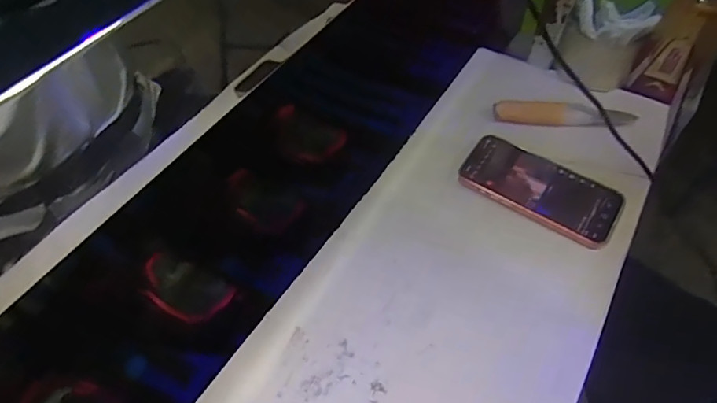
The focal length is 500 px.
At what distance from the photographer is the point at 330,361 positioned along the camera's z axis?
0.45 metres

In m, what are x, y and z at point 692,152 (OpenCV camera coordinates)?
(1.003, -0.148, 1.510)

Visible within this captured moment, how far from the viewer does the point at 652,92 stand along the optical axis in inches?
26.71

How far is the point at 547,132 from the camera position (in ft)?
2.08

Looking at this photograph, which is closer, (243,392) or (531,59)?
(243,392)

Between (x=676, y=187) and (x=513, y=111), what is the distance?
1.23 m

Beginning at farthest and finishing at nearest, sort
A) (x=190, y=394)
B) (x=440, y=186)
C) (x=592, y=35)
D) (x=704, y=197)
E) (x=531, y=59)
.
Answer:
(x=704, y=197) → (x=531, y=59) → (x=592, y=35) → (x=440, y=186) → (x=190, y=394)

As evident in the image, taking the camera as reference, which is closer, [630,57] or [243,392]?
[243,392]

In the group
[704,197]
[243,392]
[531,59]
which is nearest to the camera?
[243,392]

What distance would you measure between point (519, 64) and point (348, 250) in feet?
1.35

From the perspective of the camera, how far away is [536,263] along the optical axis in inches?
20.26

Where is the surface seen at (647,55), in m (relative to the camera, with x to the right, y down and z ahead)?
(0.389, -0.196, 0.676)

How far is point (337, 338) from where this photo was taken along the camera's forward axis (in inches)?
17.99

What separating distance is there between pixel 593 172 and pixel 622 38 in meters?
0.20

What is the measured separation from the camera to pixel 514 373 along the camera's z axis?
1.455ft

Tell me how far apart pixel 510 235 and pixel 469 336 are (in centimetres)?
12.4

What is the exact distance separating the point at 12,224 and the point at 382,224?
50.4 centimetres

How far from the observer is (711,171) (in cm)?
155.2

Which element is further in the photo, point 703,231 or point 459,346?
point 703,231

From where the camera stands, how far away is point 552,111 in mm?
639

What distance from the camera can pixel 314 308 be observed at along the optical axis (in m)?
0.47

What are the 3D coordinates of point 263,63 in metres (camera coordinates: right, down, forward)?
(-0.135, -0.197, 0.718)
